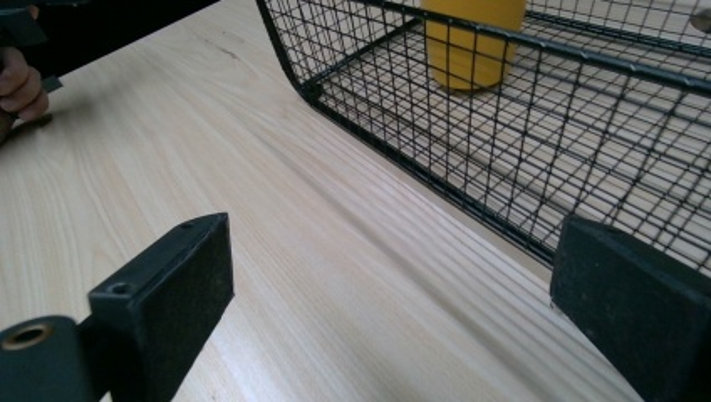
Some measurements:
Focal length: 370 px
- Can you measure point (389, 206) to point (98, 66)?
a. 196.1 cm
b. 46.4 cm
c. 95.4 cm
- b
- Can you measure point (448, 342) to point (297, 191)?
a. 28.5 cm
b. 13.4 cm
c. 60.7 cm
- b
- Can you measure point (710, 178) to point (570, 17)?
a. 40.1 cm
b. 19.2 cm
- b
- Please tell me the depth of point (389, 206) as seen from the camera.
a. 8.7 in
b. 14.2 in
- a
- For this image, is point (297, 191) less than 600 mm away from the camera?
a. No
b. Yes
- b
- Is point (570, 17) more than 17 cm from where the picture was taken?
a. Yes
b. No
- a
